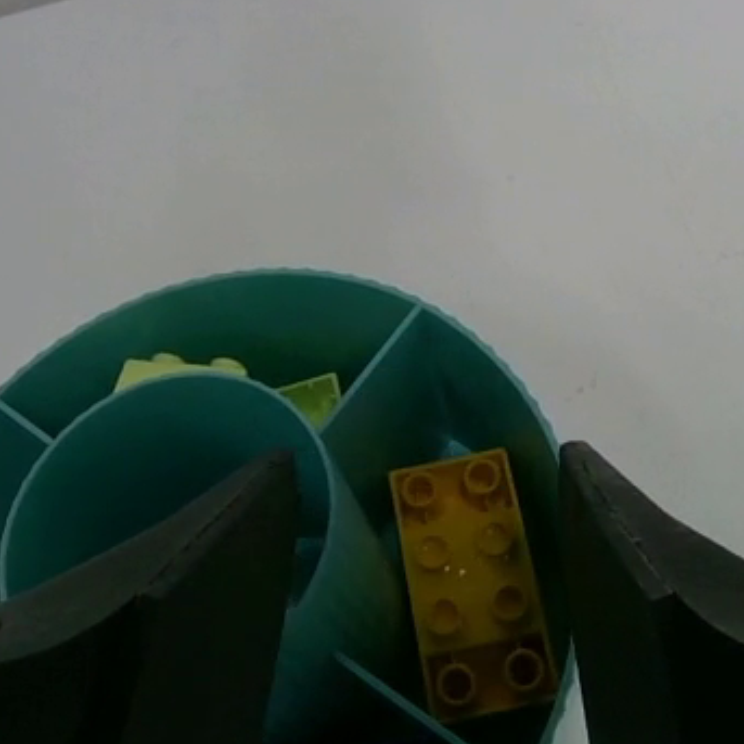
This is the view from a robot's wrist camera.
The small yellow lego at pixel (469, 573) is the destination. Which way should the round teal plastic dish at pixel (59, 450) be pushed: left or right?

right

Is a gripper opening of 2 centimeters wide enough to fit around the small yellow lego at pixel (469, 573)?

no

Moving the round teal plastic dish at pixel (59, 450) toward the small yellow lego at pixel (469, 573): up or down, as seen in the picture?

down

